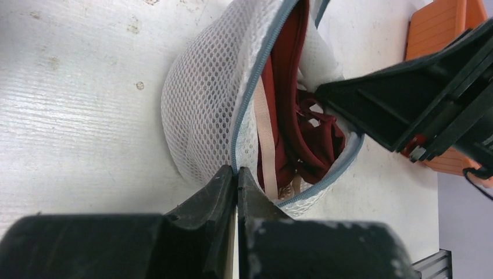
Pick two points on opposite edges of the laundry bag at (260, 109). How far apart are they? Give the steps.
True size ~ 13.3 cm
Opposite edges: (166, 136), (312, 95)
Apparent size = sqrt((312 - 166)**2 + (136 - 95)**2) = 152 px
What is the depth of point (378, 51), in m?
0.47
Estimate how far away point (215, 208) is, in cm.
8.4
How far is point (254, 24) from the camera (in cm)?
12.4
